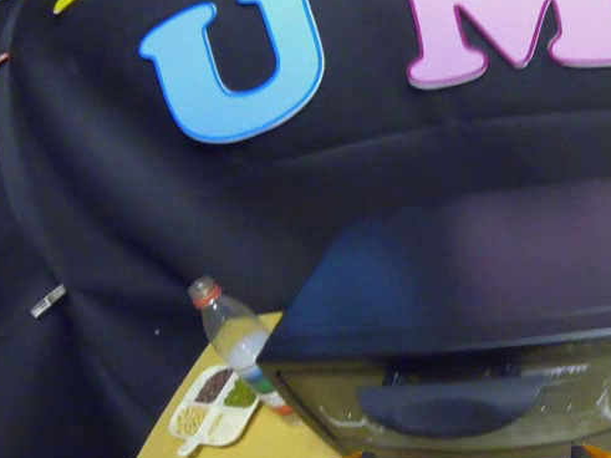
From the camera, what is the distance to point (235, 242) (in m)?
0.843

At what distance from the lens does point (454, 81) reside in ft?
1.892

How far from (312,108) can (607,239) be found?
1.803 feet

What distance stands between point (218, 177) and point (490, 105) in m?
0.520

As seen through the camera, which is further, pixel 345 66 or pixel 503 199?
pixel 345 66

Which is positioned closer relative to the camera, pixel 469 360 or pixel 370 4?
pixel 469 360

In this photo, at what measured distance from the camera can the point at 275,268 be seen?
84.4 cm

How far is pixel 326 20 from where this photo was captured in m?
0.598

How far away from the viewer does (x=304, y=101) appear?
2.204 feet

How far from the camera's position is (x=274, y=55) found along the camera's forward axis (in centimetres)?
65.0

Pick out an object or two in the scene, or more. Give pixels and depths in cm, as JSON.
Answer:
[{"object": "plastic bottle", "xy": [233, 331], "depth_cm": 40.2}, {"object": "black toaster oven", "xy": [513, 327], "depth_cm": 19.0}]

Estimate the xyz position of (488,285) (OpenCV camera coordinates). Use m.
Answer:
(0.117, 0.042, 0.237)

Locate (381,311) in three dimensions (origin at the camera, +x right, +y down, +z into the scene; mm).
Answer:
(50, 63, 260)

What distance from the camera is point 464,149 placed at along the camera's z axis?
2.034 ft

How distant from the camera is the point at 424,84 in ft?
1.950

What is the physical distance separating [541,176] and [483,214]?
35.5 cm

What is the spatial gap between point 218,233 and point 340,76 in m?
0.428

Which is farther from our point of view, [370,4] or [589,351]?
[370,4]
